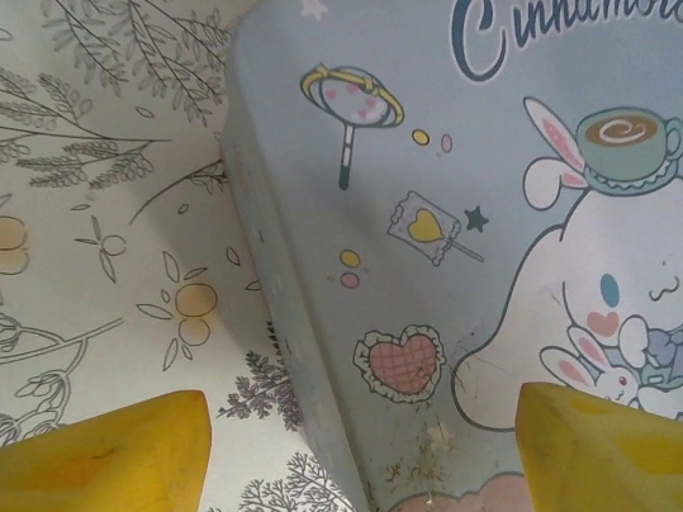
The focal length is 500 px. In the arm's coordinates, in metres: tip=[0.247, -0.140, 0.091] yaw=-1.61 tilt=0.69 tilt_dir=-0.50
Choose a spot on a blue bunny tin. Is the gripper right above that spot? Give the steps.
Blue bunny tin: pixel (492, 170)
Spot straight below the gripper: (358, 409)
Error right in the image ≈ 0.032 m
Error up in the image ≈ 0.050 m
Image right, in the arm's axes = (cos(yaw), sin(yaw)) = (cos(-1.61), sin(-1.61)) = (-0.039, -0.999)
Image up, in the arm's axes = (-sin(yaw), cos(yaw)) = (0.999, -0.039)
Move = error right · image right + error up · image up = 0.032 · (-0.039, -0.999) + 0.050 · (0.999, -0.039) = (0.049, -0.034) m
Target = tip + move = (0.247, -0.140) + (0.049, -0.034) = (0.296, -0.174) m
Length of the move = √(0.049² + (-0.034)²) = 0.060 m
Lined up (within 0.02 m)? 0.060 ≥ 0.02, so no
